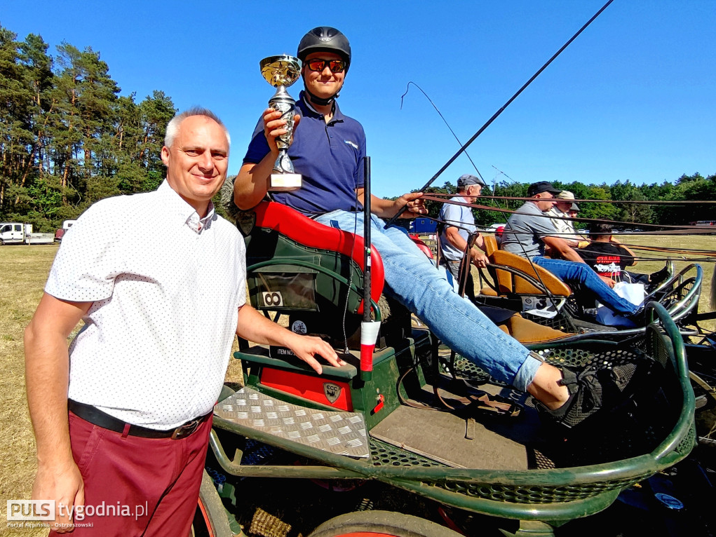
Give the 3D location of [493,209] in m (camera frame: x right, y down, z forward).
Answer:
(0.79, -0.35, 2.59)

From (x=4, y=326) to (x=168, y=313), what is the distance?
310 inches

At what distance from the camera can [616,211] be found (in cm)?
1776

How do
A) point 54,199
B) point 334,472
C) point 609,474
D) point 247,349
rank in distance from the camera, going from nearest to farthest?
point 609,474, point 334,472, point 247,349, point 54,199

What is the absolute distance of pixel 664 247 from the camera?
3.15 metres

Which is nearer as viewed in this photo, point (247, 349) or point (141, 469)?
point (141, 469)

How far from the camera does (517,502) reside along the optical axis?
1548 mm

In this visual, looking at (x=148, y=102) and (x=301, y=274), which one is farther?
(x=148, y=102)

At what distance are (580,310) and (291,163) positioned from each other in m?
4.14

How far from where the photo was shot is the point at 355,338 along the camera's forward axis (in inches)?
102

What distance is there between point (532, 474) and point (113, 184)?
1862 inches

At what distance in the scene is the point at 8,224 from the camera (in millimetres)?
33537

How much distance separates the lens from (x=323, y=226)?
2.40 meters

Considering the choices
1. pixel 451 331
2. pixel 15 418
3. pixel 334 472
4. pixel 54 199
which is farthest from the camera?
pixel 54 199

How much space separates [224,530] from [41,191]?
50.9m

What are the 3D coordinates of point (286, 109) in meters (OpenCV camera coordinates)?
(-0.32, -0.71, 1.98)

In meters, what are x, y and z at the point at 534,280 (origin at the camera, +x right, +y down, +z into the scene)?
(1.80, 0.12, 4.54)

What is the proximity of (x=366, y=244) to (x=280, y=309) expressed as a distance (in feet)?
2.59

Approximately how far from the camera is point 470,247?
161 inches

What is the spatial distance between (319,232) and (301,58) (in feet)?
3.62

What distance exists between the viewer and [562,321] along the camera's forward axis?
462cm

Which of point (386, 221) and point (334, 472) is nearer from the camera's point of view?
point (334, 472)

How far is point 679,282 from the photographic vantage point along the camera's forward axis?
16.4 feet
